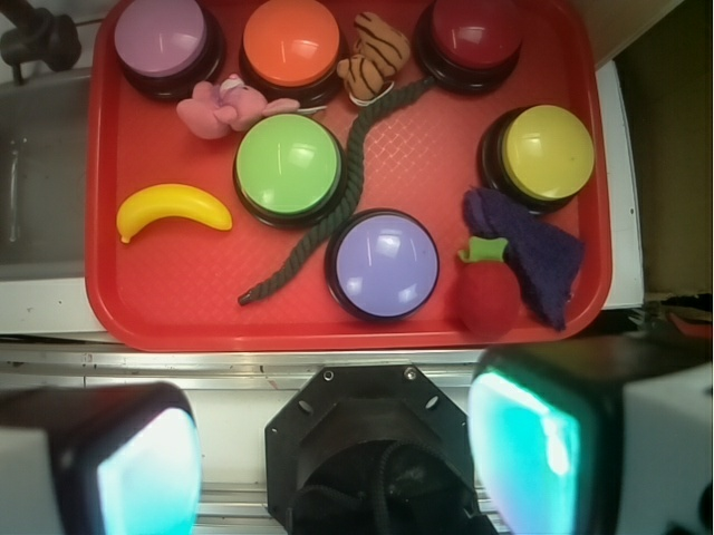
[request] Estimate, in the real 3D scene, the distance from pixel (610, 115) to pixel (578, 266). I need it in centimeters.
[reply] about 13.7 centimeters
[request] Locate a banana and estimate the distance from the camera (centimeters).
[reply] (172, 208), 26.6 centimeters
[request] Please estimate how far pixel (314, 205) lies from pixel (428, 126). I need it in centimeters.
[reply] about 11.3 centimeters
